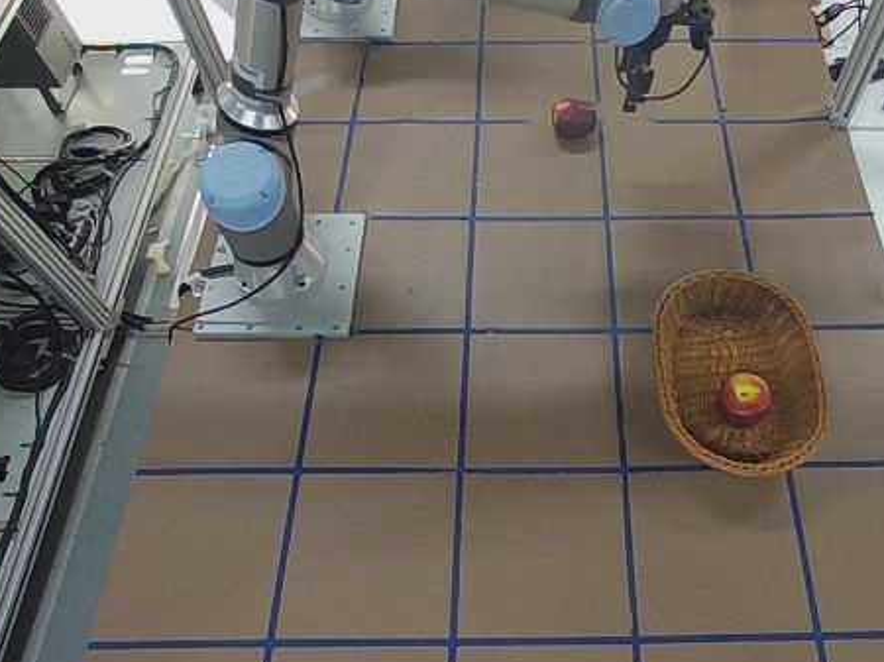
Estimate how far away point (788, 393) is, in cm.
108.8
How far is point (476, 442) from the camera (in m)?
1.08
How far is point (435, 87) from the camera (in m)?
1.46
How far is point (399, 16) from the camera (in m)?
1.58
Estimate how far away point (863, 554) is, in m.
1.00
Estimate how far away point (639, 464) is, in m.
1.06
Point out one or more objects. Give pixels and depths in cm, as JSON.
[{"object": "grey control box", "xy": [40, 48], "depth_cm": 219.7}, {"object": "coiled black cable", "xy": [28, 352], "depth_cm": 199.1}]
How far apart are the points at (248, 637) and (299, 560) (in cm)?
11.2
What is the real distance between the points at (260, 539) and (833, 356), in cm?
90.6
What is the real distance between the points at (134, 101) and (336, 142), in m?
1.48
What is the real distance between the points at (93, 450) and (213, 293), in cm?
106.9
